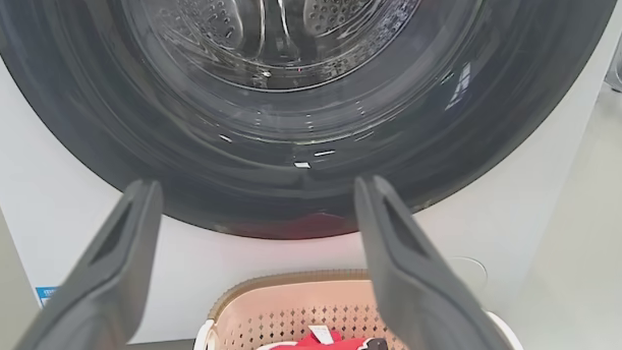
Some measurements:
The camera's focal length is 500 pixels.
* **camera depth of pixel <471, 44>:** 40 cm
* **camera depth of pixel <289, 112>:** 45 cm
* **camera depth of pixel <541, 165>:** 51 cm
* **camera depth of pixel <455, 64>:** 41 cm
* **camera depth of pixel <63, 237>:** 46 cm
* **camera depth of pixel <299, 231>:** 46 cm
